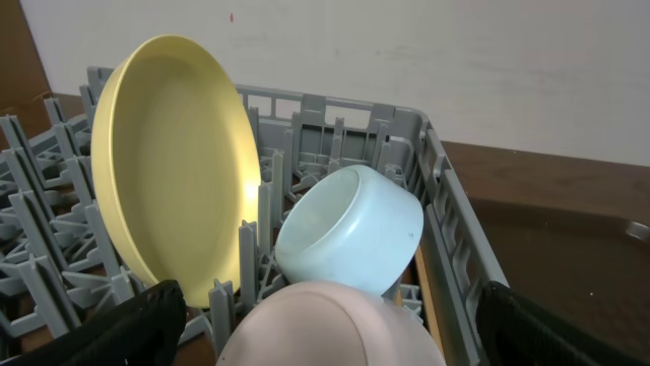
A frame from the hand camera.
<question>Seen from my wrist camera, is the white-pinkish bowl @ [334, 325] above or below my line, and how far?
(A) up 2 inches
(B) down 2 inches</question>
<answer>(B) down 2 inches</answer>
